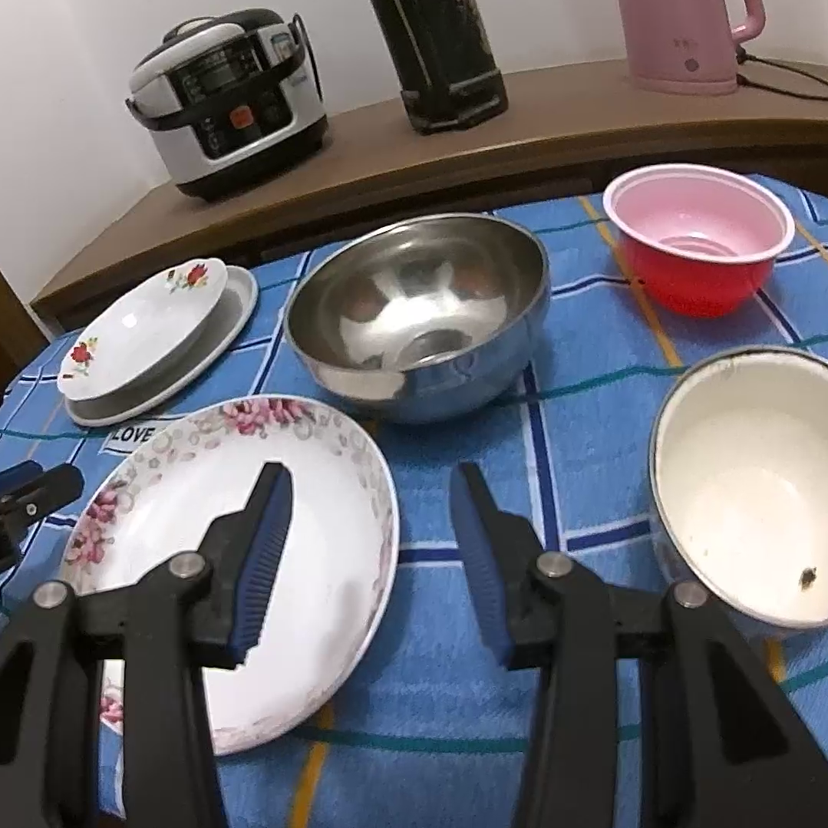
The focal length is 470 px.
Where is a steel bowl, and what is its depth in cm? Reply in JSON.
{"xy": [420, 319], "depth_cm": 25.9}
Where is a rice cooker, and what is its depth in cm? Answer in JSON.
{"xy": [229, 104], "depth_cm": 42.7}
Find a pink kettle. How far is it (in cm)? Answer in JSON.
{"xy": [681, 42], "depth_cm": 32.7}
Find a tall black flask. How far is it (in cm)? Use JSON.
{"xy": [438, 66], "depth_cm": 38.2}
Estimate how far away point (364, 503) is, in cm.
18.6
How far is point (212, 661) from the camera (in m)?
0.06
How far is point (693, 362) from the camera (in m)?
0.19
